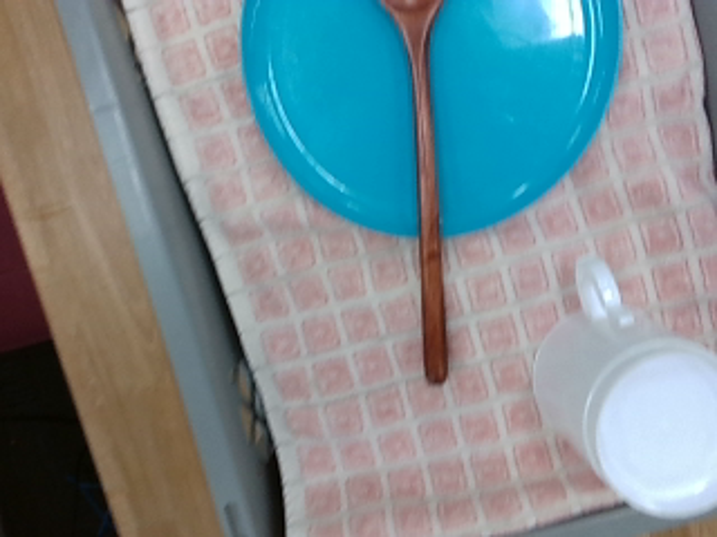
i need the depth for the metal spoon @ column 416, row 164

I can't tell, because I don't see any metal spoon.

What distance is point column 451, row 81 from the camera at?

0.330 meters

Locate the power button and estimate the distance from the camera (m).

This image doesn't seem to have a power button in it.

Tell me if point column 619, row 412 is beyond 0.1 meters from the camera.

Yes

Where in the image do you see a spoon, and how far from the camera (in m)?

column 426, row 224, 0.330 meters

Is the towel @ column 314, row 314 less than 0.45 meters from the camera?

Yes

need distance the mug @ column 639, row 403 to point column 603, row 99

0.142 meters

